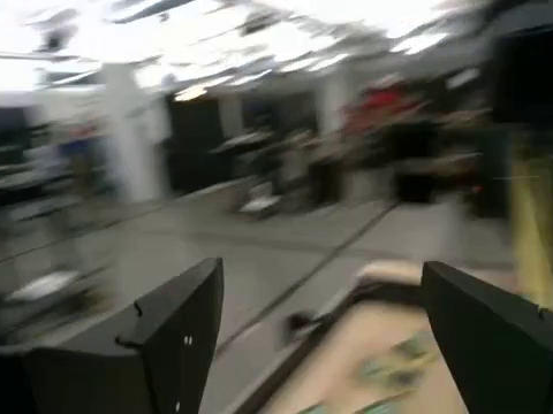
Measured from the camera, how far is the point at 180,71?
15.916 feet

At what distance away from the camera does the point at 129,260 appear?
12.458 feet

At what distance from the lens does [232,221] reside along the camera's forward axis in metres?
4.713

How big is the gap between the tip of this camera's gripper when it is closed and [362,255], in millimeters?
3154

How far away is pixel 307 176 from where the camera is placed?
15.511 feet

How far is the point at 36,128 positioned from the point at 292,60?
10.083ft

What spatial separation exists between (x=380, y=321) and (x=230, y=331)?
181.9 centimetres

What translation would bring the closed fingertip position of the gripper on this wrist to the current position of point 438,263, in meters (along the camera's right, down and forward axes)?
(0.028, -0.005, -0.011)

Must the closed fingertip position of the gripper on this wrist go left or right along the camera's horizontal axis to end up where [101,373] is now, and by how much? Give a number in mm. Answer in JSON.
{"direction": "left", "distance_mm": 38}

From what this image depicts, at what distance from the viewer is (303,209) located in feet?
15.668

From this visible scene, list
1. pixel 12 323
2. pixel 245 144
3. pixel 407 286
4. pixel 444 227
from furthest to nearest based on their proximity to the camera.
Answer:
pixel 245 144 → pixel 444 227 → pixel 12 323 → pixel 407 286

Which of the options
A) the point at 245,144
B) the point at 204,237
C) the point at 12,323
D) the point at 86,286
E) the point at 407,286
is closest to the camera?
the point at 407,286

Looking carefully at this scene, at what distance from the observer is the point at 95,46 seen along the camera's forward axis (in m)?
4.461

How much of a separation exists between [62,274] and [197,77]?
2908 millimetres

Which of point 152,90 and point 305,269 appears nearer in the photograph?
point 305,269

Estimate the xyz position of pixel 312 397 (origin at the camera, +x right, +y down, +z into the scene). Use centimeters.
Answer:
(4.8, 24.9, 48.1)

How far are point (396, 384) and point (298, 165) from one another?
440.5 centimetres

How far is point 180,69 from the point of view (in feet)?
15.907

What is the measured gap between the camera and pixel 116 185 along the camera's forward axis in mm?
4875

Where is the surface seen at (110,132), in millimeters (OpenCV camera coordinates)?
(-2067, -924, 4733)

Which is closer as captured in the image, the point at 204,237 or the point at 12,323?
the point at 12,323

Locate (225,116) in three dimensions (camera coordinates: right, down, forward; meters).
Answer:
(-0.643, -1.142, 4.764)

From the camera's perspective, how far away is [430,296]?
0.098 metres

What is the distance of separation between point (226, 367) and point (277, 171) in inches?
124.81

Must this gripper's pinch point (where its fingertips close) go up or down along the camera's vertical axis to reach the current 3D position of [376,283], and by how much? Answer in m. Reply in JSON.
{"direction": "down", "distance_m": 0.132}

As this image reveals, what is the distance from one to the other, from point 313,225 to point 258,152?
129.5 centimetres

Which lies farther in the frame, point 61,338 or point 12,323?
point 12,323
